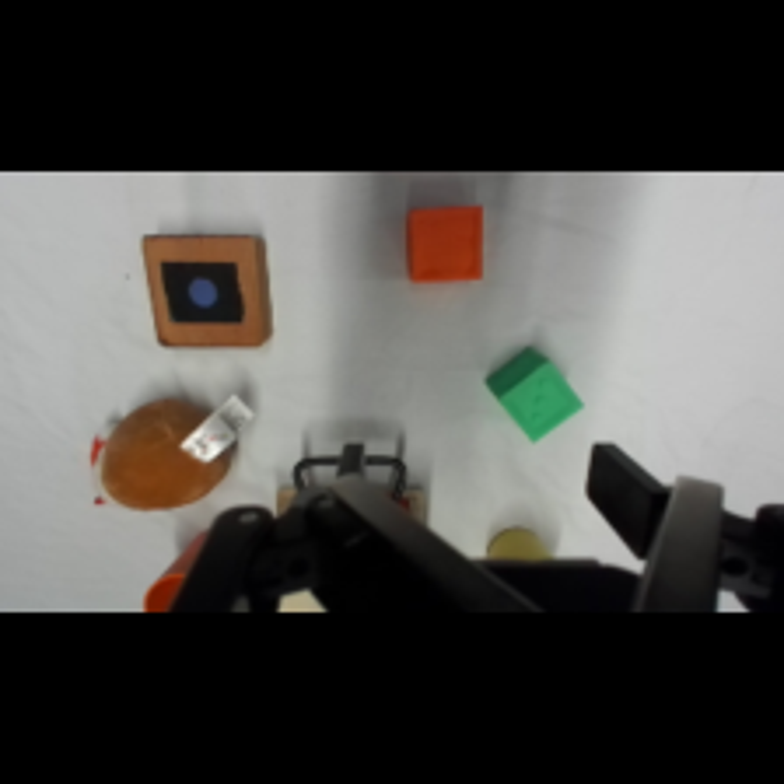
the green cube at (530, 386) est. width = 5.4 centimeters
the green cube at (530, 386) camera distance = 37.2 centimeters
